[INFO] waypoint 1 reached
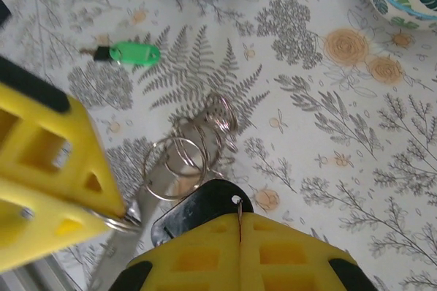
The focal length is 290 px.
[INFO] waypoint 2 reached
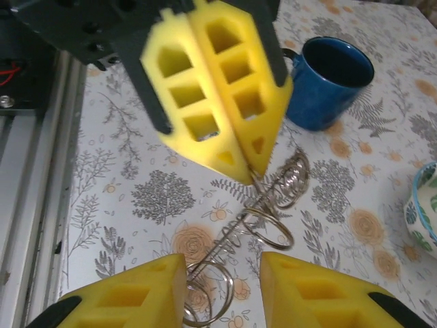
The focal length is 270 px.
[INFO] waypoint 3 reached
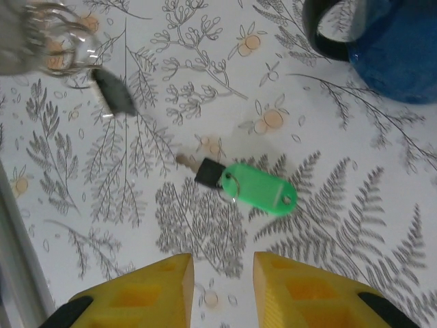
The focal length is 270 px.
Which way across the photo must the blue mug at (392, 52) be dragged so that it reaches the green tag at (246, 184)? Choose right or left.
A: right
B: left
B
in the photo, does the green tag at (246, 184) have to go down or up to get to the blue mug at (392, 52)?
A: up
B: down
A
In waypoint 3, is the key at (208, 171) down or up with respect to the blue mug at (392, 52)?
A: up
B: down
B
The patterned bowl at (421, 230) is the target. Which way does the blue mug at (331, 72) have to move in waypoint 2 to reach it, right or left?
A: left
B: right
B
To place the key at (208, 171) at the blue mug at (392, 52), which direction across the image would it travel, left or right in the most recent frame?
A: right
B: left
A
